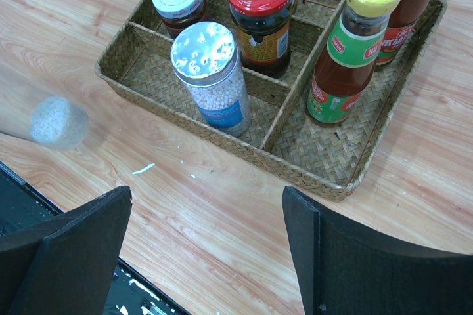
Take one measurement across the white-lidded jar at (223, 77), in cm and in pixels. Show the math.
True size ≈ 5.2 cm
Edges: (188, 89), (242, 71)
Apparent size = sqrt((242 - 188)^2 + (89 - 71)^2) = 57 px
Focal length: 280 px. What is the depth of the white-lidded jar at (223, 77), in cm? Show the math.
Depth = focal length * true size / apparent size = 280 * 5.2 / 57 = 25.5 cm
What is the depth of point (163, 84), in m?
0.415
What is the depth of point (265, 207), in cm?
34.0
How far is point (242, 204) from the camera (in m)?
0.347
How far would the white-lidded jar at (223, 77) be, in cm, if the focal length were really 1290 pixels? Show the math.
Depth = focal length * true size / apparent size = 1290 * 5.2 / 57 = 117.7 cm
